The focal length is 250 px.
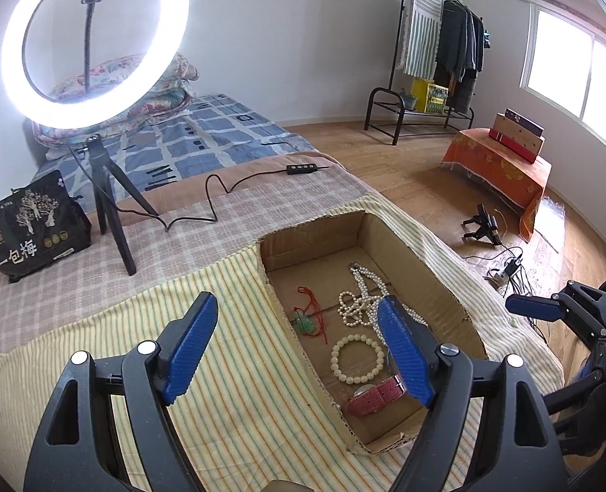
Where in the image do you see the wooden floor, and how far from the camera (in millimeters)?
(397,156), 1504 millimeters

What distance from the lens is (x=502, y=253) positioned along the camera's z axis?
89.4 cm

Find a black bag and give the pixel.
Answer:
[32,226]

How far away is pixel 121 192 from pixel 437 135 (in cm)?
254.3

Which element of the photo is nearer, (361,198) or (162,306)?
(162,306)

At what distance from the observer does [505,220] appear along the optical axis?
1.115 meters

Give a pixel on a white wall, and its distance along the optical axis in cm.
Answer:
[294, 32], 121.3 cm

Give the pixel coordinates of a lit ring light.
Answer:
[88, 48]

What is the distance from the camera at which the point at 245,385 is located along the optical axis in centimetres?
22.4

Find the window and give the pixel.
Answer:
(562, 65)

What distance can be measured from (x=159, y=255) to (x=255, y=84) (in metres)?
1.472

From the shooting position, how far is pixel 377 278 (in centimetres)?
32.0

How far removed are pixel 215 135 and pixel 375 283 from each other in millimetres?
672

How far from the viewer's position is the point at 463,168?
1.328 metres

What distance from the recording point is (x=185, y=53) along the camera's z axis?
1.001 metres

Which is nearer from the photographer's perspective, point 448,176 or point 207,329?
point 207,329

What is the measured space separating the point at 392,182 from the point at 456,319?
1108 millimetres

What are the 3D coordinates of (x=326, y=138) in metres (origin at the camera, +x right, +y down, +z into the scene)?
(0.158, -0.712, 1.584)

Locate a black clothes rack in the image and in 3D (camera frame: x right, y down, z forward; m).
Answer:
[439, 61], at (1.168, -1.518, 1.477)

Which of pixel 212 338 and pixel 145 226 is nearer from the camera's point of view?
pixel 212 338

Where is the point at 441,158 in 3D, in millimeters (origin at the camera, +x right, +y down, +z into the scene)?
(1024, -622, 1593)

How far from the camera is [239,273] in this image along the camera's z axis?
32.6 cm

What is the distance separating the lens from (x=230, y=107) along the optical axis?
3.355ft
